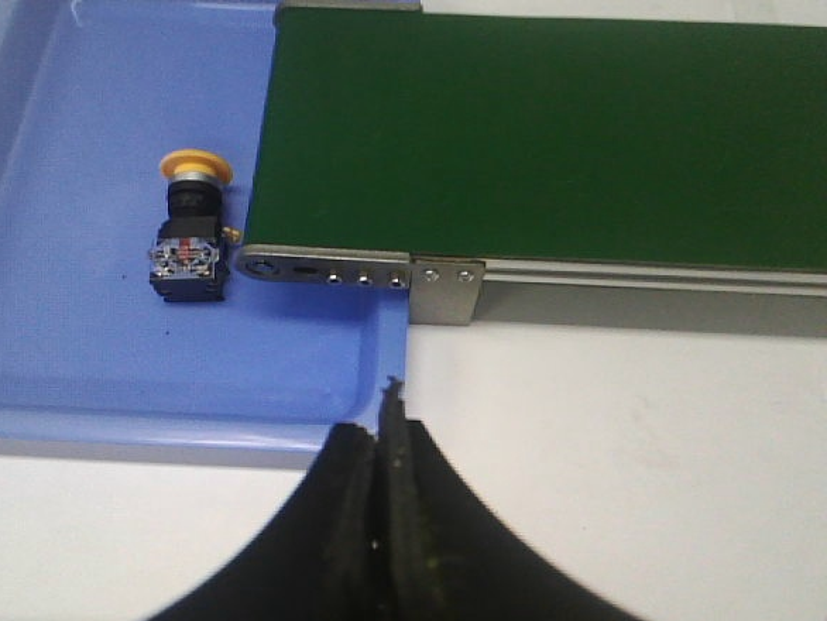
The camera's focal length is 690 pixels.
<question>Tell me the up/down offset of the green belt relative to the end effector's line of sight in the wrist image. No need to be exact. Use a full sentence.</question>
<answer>The up/down offset of the green belt from the tool axis, in the gripper's frame, is 31 millimeters up.</answer>
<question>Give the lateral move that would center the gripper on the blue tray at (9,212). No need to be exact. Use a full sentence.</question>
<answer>The arm's lateral step to align the jaws with the blue tray is 203 millimeters to the left.</answer>
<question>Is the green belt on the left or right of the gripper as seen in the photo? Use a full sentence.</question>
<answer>Measured against the claw, the green belt lies right.</answer>
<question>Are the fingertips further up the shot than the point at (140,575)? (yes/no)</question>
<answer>Yes.</answer>
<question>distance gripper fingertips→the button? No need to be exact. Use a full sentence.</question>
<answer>From the end effector fingertips to the button it is 273 millimeters.</answer>
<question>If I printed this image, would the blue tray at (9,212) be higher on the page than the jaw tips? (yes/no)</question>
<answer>Yes.</answer>
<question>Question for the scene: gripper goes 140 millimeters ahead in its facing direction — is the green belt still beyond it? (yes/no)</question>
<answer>Yes.</answer>
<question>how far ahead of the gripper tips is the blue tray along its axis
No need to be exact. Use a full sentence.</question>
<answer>Depth-wise, along the approach, the blue tray lies in front of the fingers by 297 millimeters.</answer>
